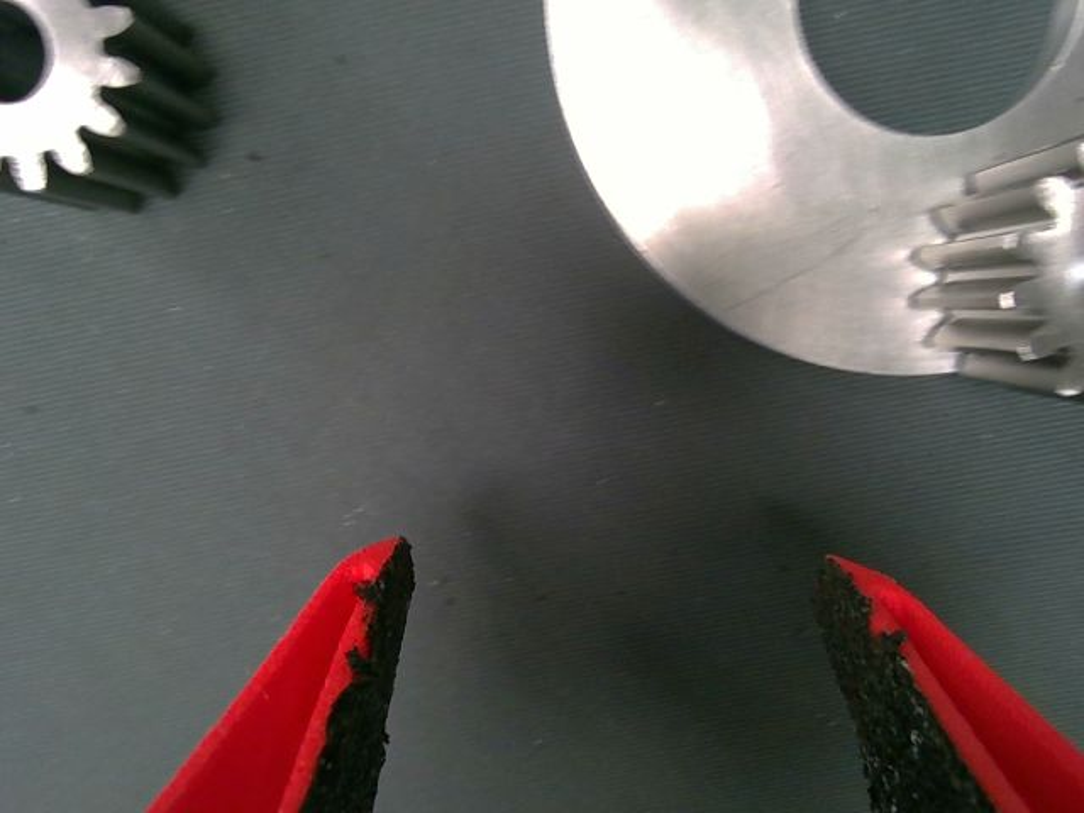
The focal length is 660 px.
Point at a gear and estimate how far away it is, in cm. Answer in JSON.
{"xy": [1006, 292], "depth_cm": 10.5}
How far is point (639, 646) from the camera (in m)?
0.14
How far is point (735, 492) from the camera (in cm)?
13.1
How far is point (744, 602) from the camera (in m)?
0.14
